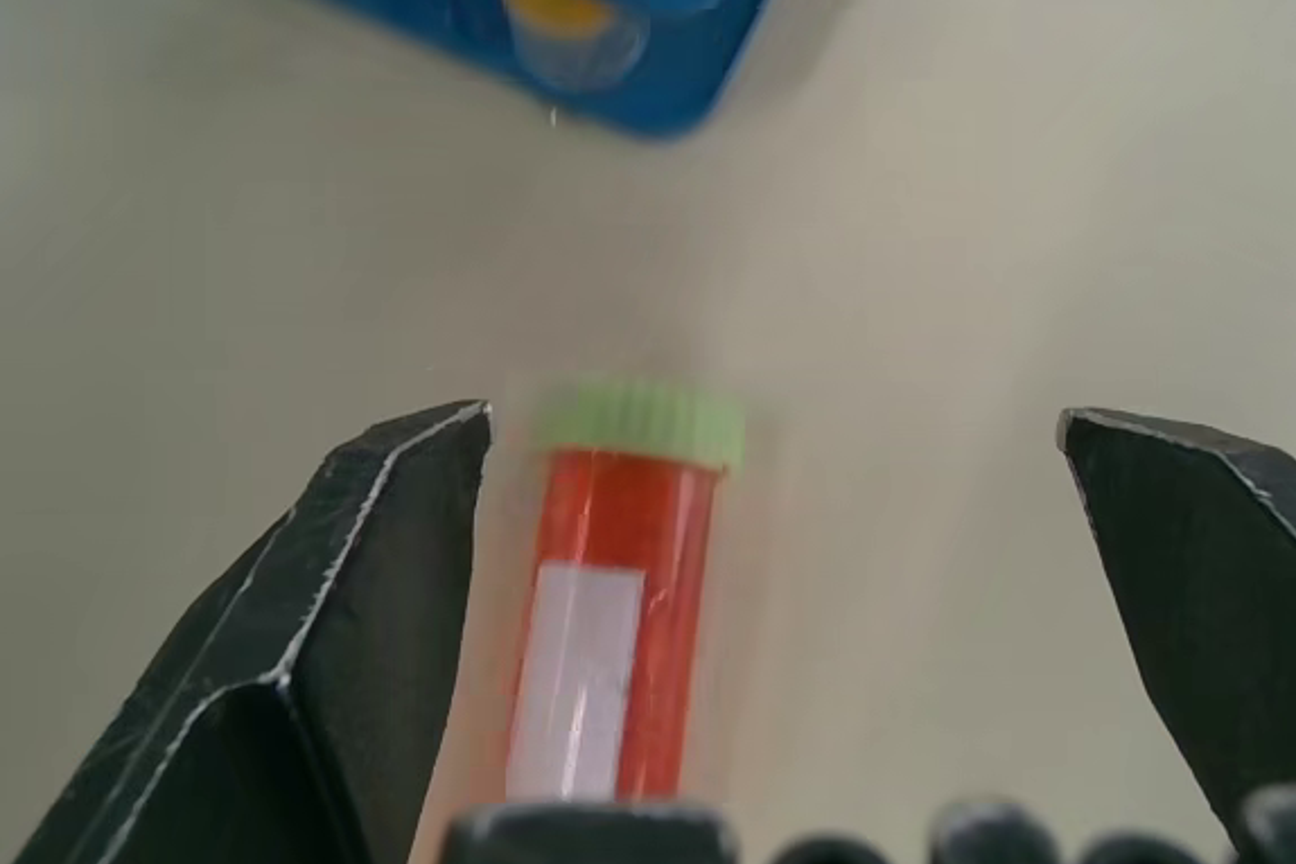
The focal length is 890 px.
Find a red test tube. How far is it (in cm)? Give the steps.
Pixel: (640, 452)
Edge pixels: (532, 586), (698, 604)
Apparent size = √((698 − 532)² + (604 − 586)²) = 167 px
True size ≈ 2.9 cm
Depth = focal length × true size ÷ apparent size = 890 × 2.9 ÷ 167 = 15.5 cm
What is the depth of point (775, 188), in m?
0.20
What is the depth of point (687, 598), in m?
0.15
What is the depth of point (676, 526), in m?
0.15
